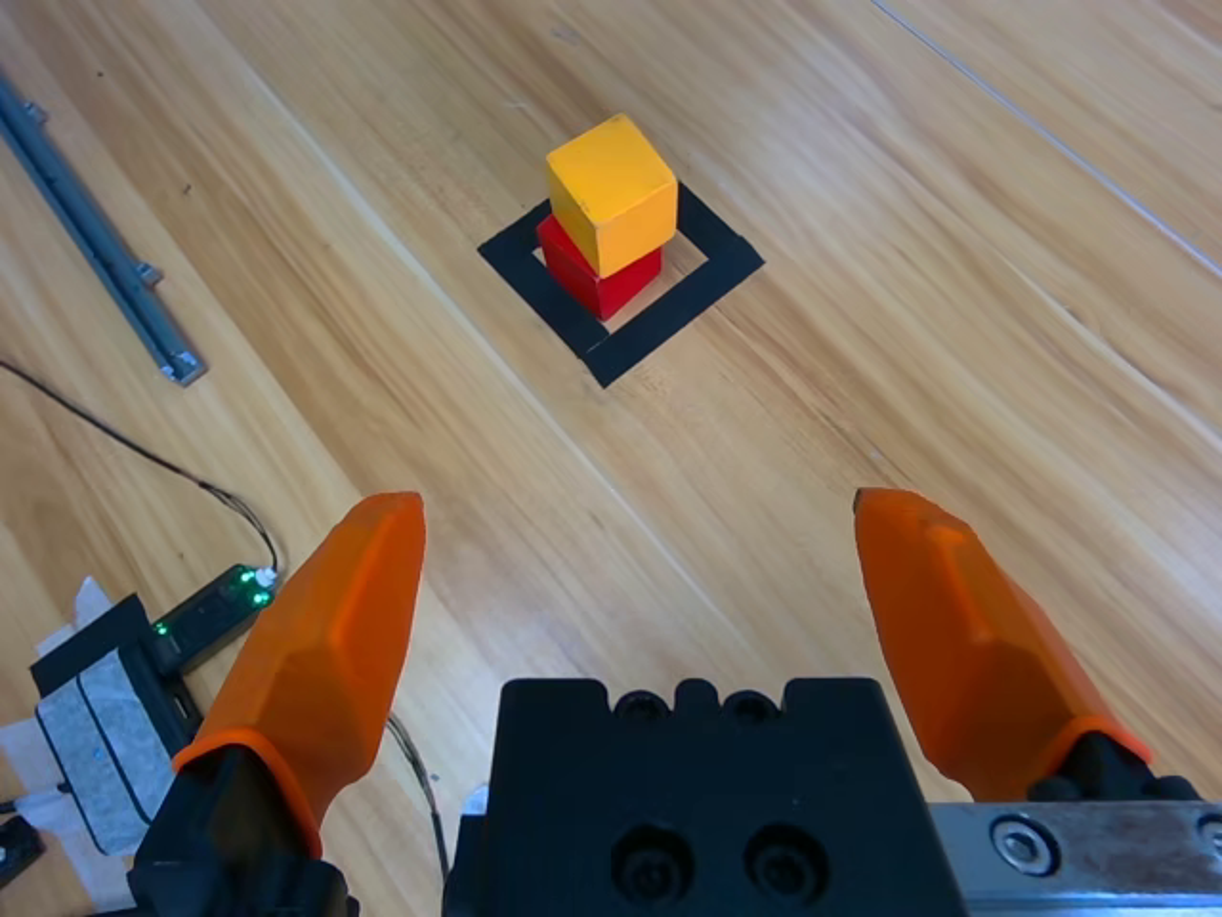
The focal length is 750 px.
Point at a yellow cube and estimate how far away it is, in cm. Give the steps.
Position in the image: (613, 190)
Edges: (579, 136), (648, 252)
Apparent size = √((648 - 579)² + (252 - 136)²) = 135 px
True size ≈ 5.4 cm
Distance = focal length · true size / apparent size = 750 · 5.4 / 135 = 30.0 cm
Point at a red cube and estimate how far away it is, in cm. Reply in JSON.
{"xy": [604, 295], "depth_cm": 34.2}
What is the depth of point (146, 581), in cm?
34.3
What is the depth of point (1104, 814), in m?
0.074
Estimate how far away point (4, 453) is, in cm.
36.5
